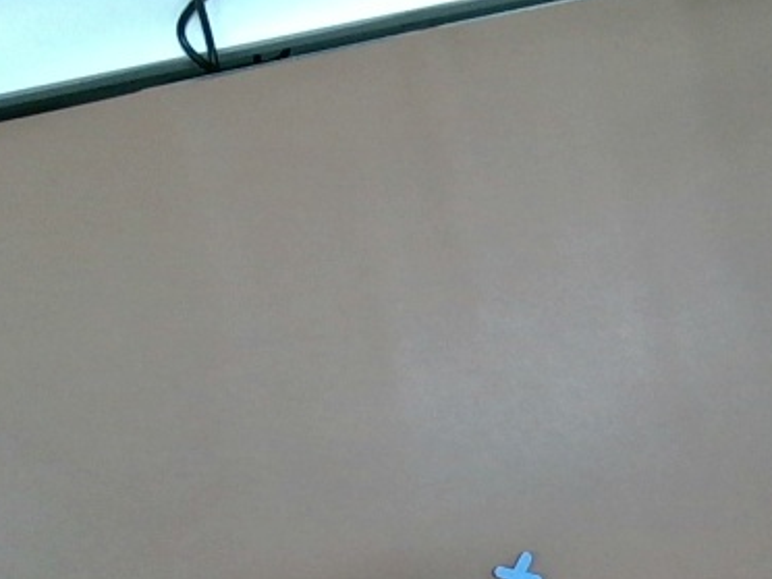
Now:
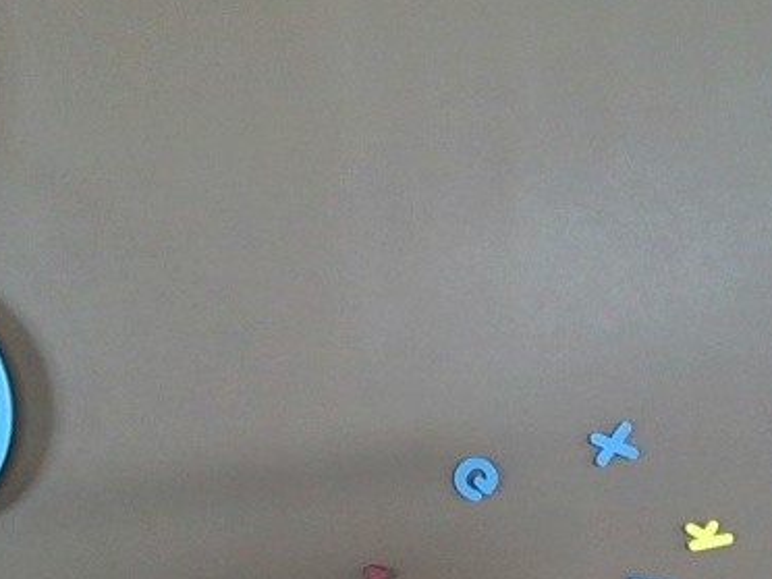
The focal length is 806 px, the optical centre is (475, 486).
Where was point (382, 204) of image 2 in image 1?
[269, 384]
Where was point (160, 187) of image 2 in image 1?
[58, 395]
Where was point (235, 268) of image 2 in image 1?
[137, 460]
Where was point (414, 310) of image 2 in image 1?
[311, 476]
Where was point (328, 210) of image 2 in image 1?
[220, 396]
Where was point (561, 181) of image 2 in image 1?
[431, 342]
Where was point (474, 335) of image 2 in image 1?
[371, 491]
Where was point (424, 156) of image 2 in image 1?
[303, 336]
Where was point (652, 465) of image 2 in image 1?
out of view
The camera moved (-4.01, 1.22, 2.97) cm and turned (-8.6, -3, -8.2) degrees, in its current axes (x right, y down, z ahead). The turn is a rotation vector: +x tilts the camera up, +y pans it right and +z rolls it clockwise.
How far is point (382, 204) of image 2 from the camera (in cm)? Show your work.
Same point in image 1: (269, 384)
Lens distortion: small
With the camera's turn undone = (269, 384) rotated by (8.6, 3, 8.2) degrees = (333, 234)
Parallax in x = 333 - 382 = -49 px
Pixels from centre = 333 - 475 = -142 px
Depth = (focal length * move right - pixels from centre * move ahead) / parallax = (806 * (-4.01) - (-142) * 2.97) / (-49) = (-3232.06 - (-421.74)) / (-49) = -2810.32 / (-49) = 57.4 cm
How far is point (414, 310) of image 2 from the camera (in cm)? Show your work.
Same point in image 1: (311, 476)
Lens distortion: small
With the camera's turn undone = (311, 476) rotated by (8.6, 3, 8.2) degrees = (364, 334)
Parallax in x = 364 - 414 = -50 px
Pixels from centre = 364 - 475 = -111 px
Depth = (focal length * move right - pixels from centre * move ahead) / parallax = (806 * (-4.01) - (-111) * 2.97) / (-50) = (-3232.06 - (-329.67)) / (-50) = -2902.39 / (-50) = 58.0 cm
